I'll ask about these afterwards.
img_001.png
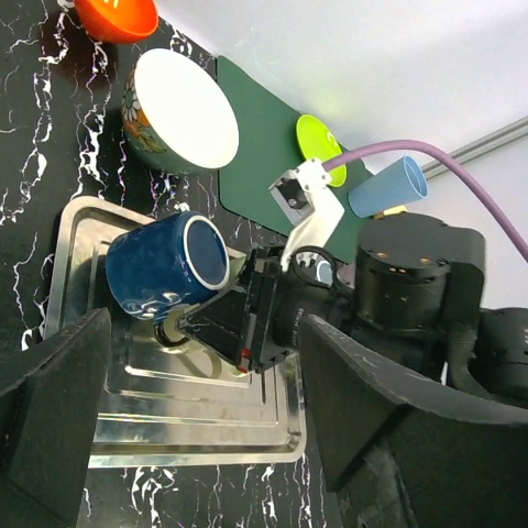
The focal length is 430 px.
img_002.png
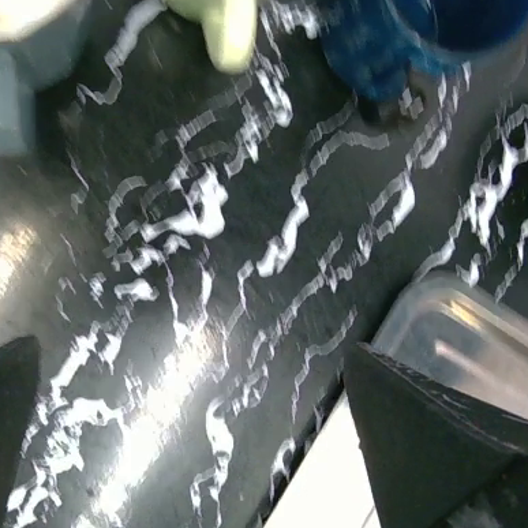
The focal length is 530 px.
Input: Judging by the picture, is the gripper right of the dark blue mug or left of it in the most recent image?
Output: left
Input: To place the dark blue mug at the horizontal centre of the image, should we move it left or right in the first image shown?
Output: right
